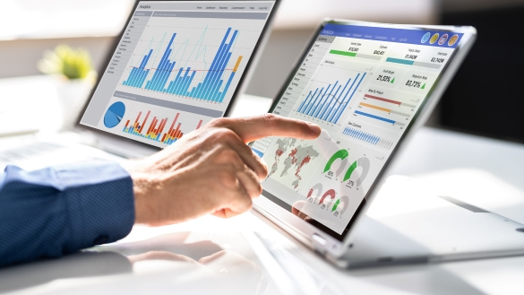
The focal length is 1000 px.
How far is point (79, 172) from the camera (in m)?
0.916
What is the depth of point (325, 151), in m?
0.966
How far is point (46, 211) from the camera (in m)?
0.883
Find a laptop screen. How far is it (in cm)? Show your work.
Location: (349, 116)
Edge pixels: (288, 209), (408, 28)
Apparent span = √((408 - 288)² + (209 - 28)²) = 217 px
Real span ≈ 20.8 cm
Distance from the camera = focal length · real span / apparent span = 1000 · 20.8 / 217 = 95.9 cm
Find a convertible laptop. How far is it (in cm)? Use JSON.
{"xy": [162, 75], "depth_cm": 126.0}
